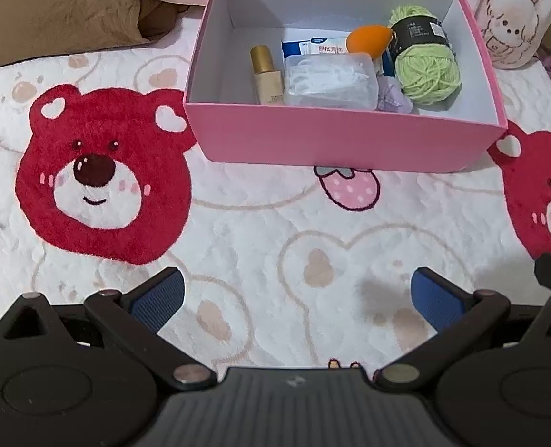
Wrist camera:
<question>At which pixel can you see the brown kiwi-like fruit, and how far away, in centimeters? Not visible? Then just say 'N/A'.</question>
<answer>N/A</answer>
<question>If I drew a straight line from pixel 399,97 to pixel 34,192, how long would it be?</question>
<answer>Around 42.5 cm.</answer>
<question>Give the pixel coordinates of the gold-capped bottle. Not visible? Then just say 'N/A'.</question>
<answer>264,73</answer>
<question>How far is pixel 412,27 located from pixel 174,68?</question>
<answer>I'd say 28.5 cm.</answer>
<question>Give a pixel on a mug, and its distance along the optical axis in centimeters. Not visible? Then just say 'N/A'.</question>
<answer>N/A</answer>
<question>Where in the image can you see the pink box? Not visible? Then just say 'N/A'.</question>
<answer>338,137</answer>
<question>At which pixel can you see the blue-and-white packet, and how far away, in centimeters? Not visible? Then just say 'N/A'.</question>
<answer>314,46, 36.2 cm</answer>
